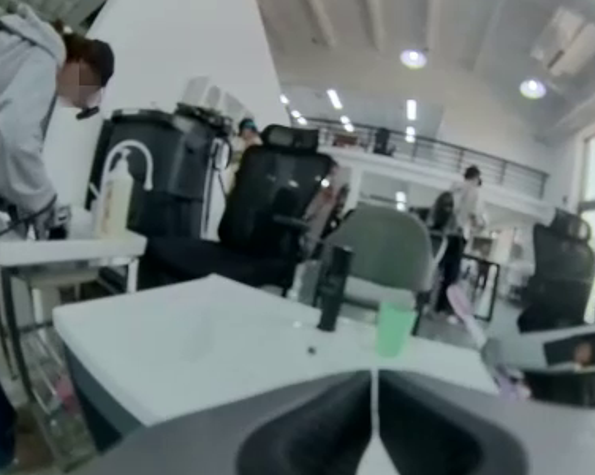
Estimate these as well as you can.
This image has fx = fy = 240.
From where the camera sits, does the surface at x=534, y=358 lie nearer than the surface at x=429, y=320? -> Yes.
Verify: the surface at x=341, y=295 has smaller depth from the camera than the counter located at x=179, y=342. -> No.
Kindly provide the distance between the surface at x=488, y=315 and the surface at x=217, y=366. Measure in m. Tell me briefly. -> Approximately 2.861 m.
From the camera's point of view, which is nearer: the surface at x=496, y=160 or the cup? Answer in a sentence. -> The cup is nearer.
